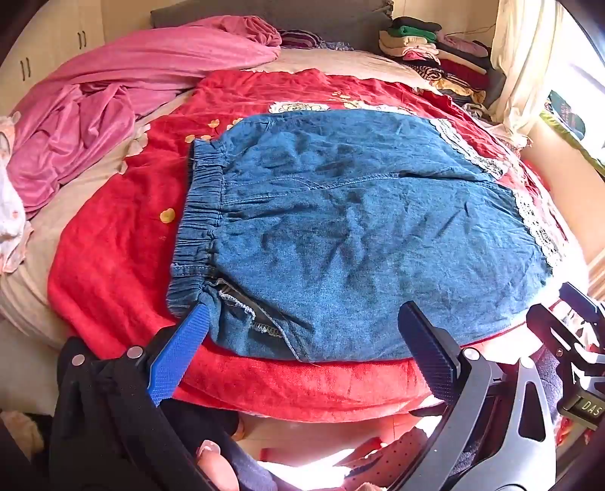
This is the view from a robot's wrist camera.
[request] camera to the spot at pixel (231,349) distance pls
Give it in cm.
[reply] 14.6 cm
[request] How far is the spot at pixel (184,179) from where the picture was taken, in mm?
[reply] 241 mm
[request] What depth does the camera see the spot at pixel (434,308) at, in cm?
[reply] 16.8 cm
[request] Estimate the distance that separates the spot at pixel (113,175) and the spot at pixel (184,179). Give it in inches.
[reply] 6.6 in
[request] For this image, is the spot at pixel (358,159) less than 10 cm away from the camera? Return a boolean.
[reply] false
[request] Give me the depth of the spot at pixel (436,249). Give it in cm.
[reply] 19.7 cm
